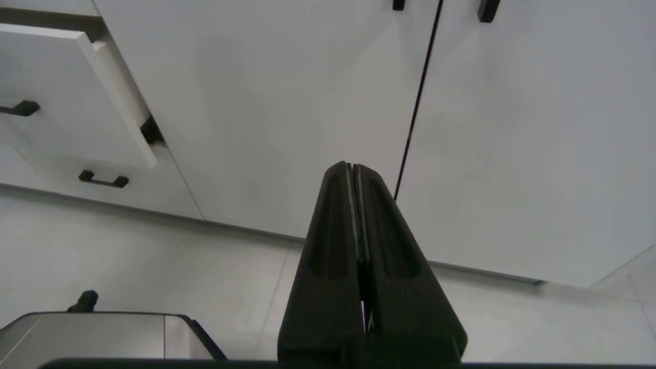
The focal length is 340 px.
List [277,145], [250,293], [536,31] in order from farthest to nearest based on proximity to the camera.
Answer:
[250,293] > [277,145] > [536,31]

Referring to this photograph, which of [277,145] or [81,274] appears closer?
[277,145]

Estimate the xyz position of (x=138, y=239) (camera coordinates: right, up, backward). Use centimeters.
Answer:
(-46.3, -13.1, -82.5)

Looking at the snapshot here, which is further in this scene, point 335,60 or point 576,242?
point 576,242

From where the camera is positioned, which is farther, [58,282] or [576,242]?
[58,282]

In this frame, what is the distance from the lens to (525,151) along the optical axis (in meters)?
0.447

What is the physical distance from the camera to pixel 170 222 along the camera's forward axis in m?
0.855

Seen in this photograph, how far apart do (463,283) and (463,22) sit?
1.986 ft

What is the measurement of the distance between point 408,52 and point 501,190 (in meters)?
0.271

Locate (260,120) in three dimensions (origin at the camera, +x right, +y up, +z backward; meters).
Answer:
(-0.095, 0.094, -0.485)

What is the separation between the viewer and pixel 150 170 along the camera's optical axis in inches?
25.00

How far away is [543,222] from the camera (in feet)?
1.805

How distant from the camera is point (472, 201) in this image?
1.777 feet

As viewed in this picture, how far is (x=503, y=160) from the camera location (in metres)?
0.466

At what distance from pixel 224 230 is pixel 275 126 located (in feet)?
1.453

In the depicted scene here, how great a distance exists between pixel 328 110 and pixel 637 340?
32.05 inches

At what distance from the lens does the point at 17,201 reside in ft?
2.962

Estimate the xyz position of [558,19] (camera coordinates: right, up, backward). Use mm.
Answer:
(223, 161, -322)

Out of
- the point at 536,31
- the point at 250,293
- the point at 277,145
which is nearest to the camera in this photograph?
the point at 536,31

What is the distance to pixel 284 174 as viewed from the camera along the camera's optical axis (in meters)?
0.569

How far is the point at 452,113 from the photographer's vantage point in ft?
1.391

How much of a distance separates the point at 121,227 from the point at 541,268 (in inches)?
37.76

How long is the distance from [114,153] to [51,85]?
144 millimetres
